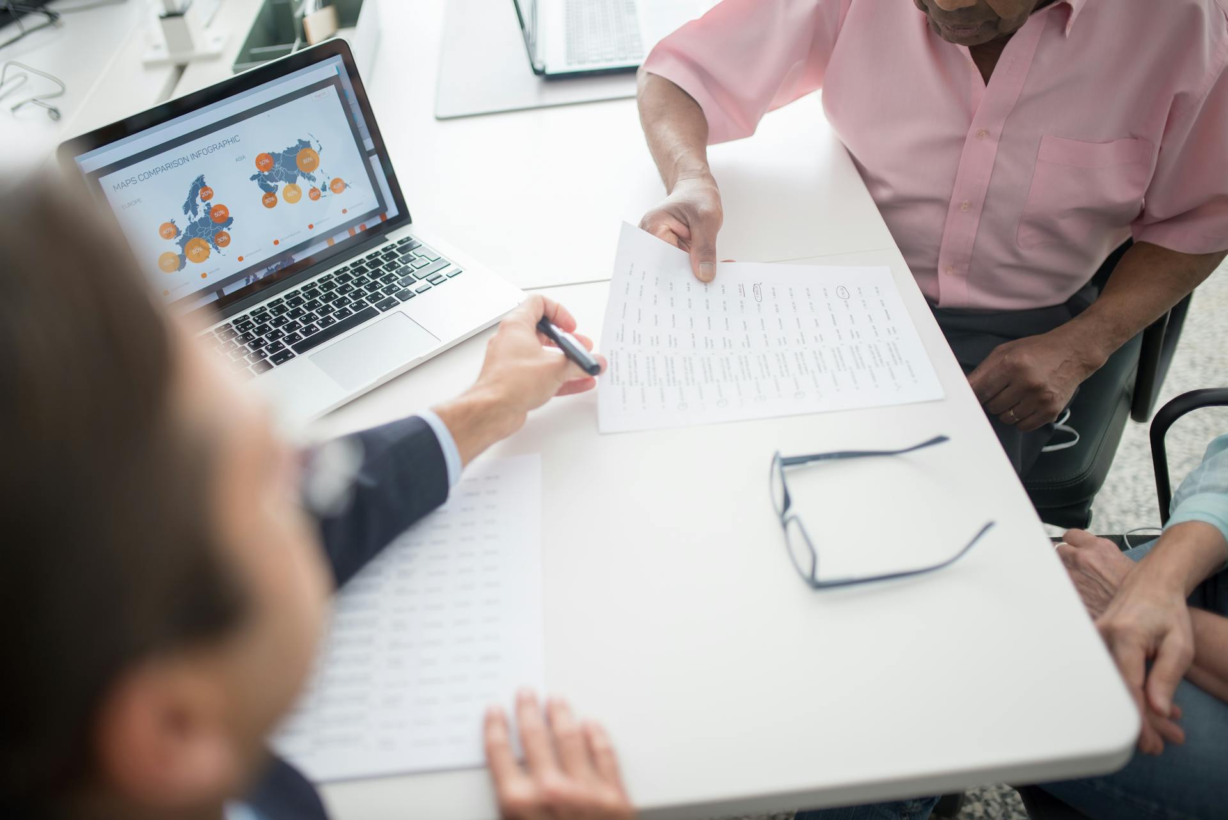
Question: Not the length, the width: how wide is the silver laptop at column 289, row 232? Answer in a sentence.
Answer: The estimated width of the silver laptop at column 289, row 232 is 34cm.

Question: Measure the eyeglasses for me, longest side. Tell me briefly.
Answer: The estimate for the length of the eyeglasses is 15cm.

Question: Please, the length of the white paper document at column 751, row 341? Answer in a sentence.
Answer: The overall length of the white paper document at column 751, row 341 works out to 27cm.

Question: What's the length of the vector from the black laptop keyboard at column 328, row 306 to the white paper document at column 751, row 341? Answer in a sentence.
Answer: The white paper document at column 751, row 341 lies at a distance from the black laptop keyboard at column 328, row 306 of about 38cm.

